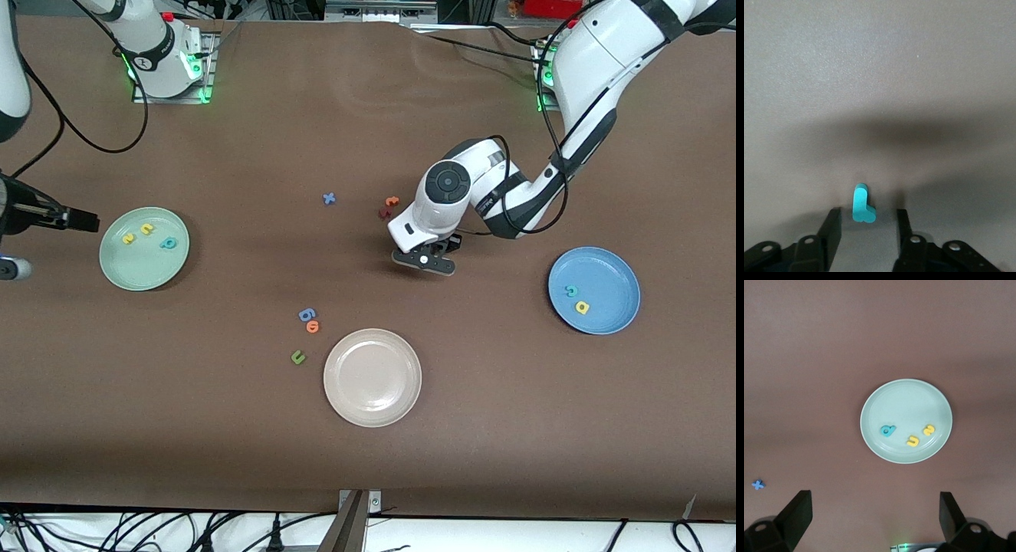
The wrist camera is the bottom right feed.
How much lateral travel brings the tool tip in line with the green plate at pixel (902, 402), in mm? 36 millimetres right
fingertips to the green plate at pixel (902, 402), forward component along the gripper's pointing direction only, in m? 0.32 metres
